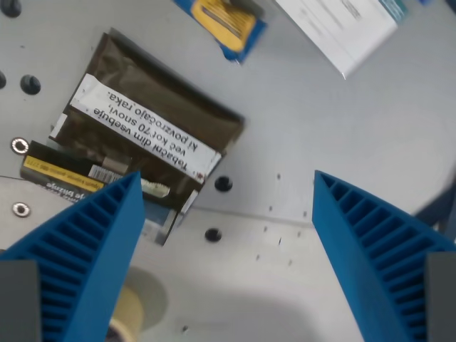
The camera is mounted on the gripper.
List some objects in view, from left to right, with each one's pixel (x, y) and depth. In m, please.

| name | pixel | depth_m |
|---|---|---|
| beige tape roll | [126, 322] | 0.443 |
| brown tobacco pouch | [127, 113] | 0.394 |
| blue yellow snack packet | [236, 30] | 0.340 |
| white box | [346, 31] | 0.369 |

